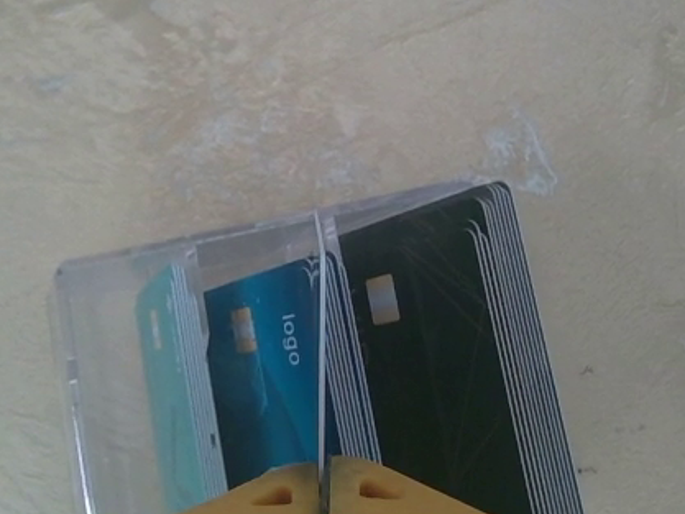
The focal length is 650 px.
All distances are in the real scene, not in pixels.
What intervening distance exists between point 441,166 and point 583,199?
0.160 ft

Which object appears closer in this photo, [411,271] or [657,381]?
[411,271]

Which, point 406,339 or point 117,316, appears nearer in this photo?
point 406,339

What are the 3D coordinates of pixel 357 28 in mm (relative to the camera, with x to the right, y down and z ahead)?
(5, -77, 218)

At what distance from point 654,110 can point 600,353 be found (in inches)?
3.37

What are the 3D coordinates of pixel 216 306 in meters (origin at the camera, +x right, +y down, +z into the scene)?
(-0.031, 0.012, 0.156)

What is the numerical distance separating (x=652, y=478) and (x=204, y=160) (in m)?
0.174

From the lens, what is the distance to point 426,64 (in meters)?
0.218

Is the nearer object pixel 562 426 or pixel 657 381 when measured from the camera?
pixel 562 426

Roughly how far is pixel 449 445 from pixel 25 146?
0.520 ft

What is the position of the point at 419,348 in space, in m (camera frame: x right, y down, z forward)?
(0.017, 0.020, 0.143)

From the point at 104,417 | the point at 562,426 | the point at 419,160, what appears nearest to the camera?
the point at 562,426

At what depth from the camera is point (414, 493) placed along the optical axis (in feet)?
0.260

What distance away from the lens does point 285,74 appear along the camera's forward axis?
0.213 meters

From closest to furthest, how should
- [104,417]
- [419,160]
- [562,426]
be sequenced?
[562,426]
[104,417]
[419,160]

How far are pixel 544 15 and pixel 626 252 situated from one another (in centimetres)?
8.6

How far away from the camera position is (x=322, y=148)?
0.691 ft

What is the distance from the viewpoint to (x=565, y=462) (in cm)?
13.0

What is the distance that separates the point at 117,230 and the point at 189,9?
7.8 cm

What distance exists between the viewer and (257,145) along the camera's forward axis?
8.23 inches

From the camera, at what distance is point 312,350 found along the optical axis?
0.469ft

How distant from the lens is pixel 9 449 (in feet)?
0.619

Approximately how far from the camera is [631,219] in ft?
0.709
